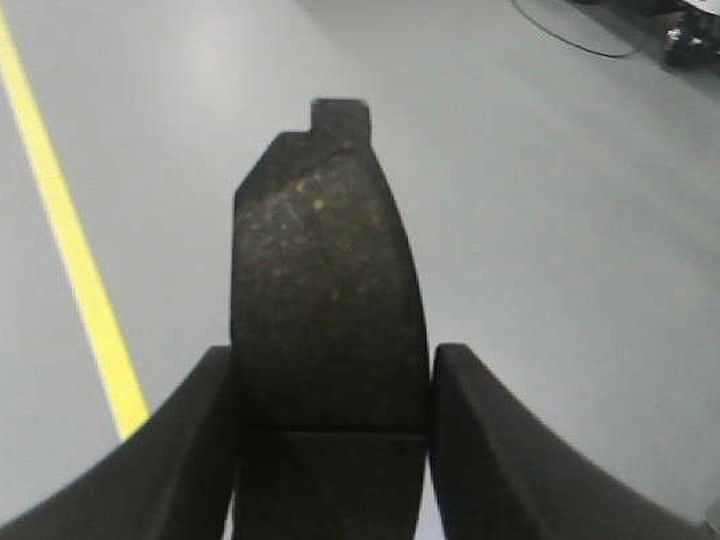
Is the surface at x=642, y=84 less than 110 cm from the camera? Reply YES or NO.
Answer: NO
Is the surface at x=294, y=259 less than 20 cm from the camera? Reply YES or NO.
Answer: YES
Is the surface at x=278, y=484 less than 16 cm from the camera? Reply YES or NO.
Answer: YES
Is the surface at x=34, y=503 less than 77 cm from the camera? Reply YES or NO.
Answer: NO
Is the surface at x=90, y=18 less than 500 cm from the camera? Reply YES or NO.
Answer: YES
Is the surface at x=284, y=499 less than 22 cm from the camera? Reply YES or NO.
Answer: YES
